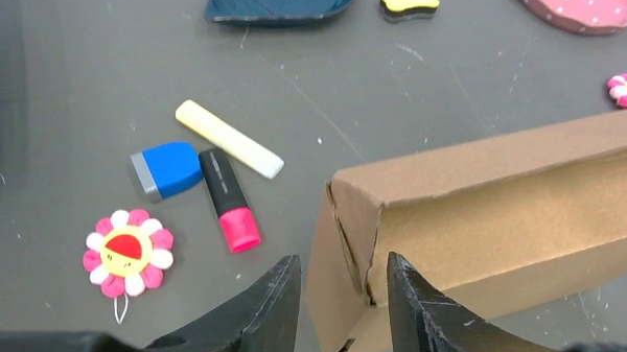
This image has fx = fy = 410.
Relative to the flower toy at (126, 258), is the camera's pointing error a rightward one?
Answer:
yes
Counting everything to the gripper's right as seen by the camera, is the flower toy one of the things counted?
Answer:
no
